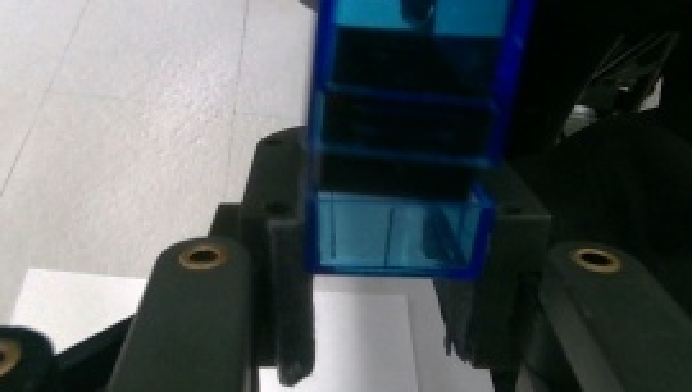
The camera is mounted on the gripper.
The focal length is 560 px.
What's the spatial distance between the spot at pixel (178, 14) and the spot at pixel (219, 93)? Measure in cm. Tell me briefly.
7.7 cm or so.
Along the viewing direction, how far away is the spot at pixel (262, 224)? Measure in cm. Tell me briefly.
Roughly 8.1 cm.
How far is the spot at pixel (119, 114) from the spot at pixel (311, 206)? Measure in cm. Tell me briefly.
Just about 22.2 cm.
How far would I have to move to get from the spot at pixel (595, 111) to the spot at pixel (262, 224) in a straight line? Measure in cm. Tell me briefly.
Just about 99.6 cm.
